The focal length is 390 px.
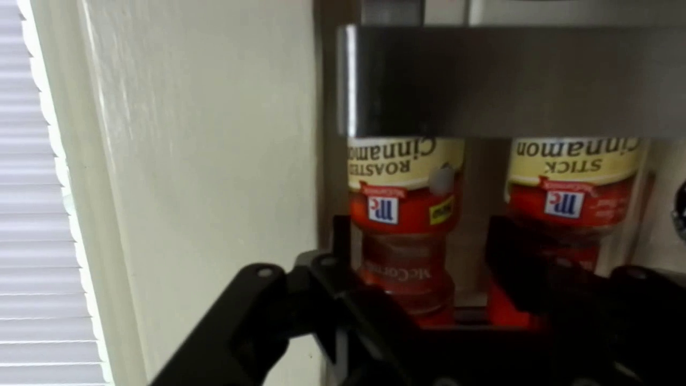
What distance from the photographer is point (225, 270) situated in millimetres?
173

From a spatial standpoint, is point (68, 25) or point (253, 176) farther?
point (68, 25)

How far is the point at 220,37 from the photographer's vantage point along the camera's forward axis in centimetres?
14.2

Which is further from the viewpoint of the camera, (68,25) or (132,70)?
(68,25)

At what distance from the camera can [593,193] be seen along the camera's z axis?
0.447 feet

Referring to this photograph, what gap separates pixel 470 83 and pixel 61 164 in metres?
0.292

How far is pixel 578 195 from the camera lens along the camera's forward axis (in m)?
0.138

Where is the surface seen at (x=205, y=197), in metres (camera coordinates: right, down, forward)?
(-0.058, 0.001, 0.162)

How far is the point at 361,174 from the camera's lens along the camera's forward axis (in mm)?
139

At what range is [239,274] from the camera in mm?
115

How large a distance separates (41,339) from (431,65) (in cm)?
37.2

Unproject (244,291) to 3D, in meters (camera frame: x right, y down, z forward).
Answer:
(-0.028, 0.026, 0.107)

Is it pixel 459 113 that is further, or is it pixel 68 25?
pixel 68 25

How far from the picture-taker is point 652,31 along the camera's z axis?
0.285 feet

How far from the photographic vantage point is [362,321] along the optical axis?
89 mm

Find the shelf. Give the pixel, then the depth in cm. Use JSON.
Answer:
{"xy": [504, 80], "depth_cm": 8.9}

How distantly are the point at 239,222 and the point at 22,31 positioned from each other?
0.209 meters

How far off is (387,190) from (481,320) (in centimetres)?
9.3
